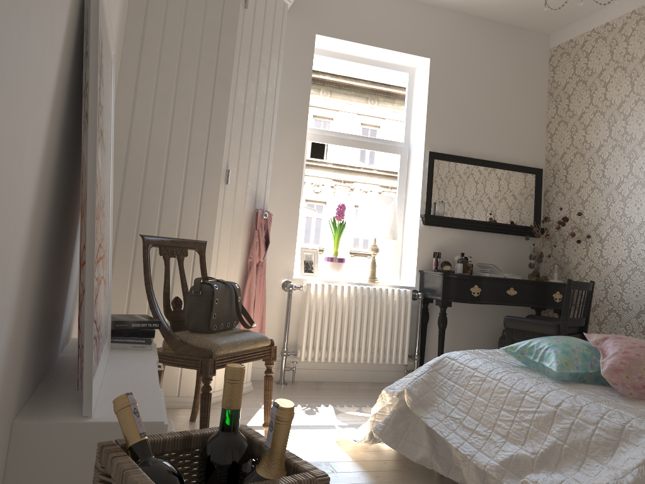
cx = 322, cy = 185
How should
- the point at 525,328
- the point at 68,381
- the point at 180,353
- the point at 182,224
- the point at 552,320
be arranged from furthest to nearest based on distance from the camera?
1. the point at 552,320
2. the point at 525,328
3. the point at 182,224
4. the point at 180,353
5. the point at 68,381

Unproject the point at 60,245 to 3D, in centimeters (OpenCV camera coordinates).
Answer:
(-77, 18, 164)

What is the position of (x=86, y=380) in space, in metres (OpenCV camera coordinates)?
(-0.56, 0.46, 1.32)

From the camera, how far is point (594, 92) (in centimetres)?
421

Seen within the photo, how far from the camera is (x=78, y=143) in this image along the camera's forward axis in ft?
5.71

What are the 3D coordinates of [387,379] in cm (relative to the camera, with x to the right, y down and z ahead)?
(47, 140, 402)

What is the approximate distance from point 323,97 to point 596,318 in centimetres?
257

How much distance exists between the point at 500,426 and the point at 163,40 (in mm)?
2531

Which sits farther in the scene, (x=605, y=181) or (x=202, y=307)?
(x=605, y=181)

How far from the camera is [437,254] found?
4.25 m

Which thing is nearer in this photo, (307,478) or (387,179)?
(307,478)

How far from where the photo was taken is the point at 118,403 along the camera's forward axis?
0.92m

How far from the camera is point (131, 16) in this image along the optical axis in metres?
3.07

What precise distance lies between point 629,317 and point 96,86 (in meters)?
3.63

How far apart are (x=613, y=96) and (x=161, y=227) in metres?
3.26

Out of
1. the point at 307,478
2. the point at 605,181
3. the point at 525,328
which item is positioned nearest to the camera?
the point at 307,478

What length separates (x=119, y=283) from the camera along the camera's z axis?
9.61 ft

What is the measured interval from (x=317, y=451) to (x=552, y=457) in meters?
1.15

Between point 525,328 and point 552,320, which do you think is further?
point 552,320

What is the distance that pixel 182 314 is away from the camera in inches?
106

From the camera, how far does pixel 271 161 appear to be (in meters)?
3.61

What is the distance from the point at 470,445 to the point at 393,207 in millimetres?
2288

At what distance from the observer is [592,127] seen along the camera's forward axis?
4.18 meters
